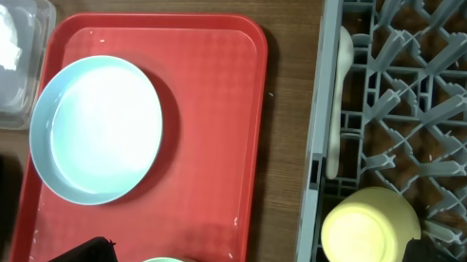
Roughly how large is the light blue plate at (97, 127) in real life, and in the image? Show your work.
True size ≈ 18.4 cm
Edge pixels: (62, 198), (130, 63)
Apparent size = √((130 - 62)² + (198 - 63)²) = 151 px
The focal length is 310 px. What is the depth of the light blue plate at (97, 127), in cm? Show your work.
Distance from the camera = focal length · true size / apparent size = 310 · 18.4 / 151 = 37.8 cm
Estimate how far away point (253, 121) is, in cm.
34.8
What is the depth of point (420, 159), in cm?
32.1
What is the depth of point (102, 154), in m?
0.386
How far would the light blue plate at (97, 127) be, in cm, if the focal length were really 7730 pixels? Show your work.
Distance from the camera = focal length · true size / apparent size = 7730 · 18.4 / 151 = 941.9 cm
